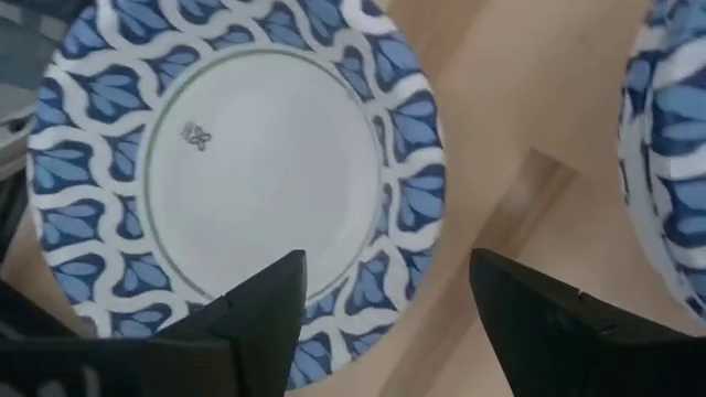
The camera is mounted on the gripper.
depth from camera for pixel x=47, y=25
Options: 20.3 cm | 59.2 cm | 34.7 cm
20.3 cm

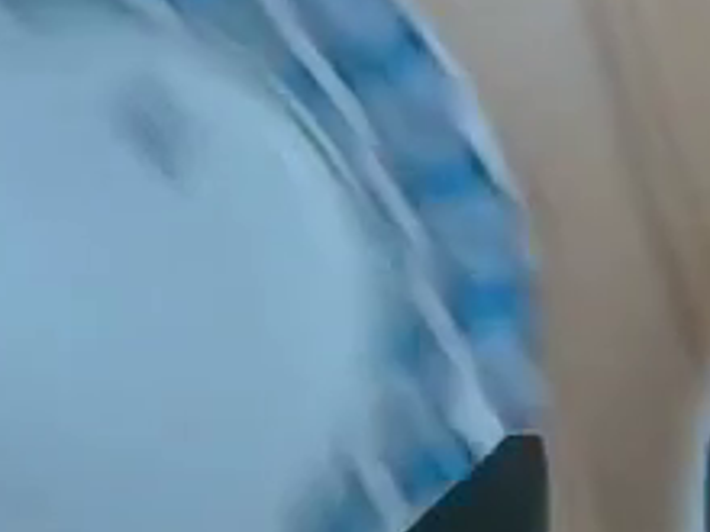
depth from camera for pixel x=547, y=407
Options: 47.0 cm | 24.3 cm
24.3 cm

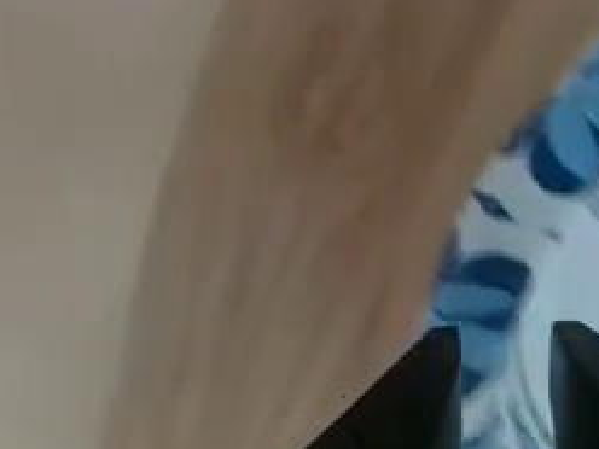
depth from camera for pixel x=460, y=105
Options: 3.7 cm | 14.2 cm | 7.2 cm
14.2 cm

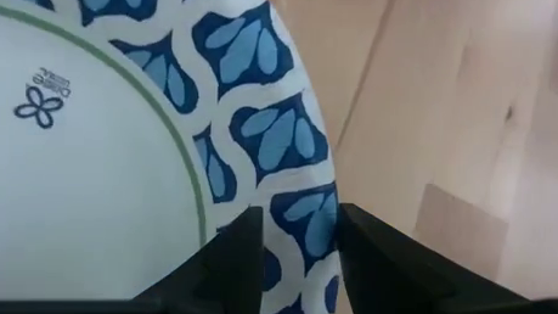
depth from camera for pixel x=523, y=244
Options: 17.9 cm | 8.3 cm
17.9 cm

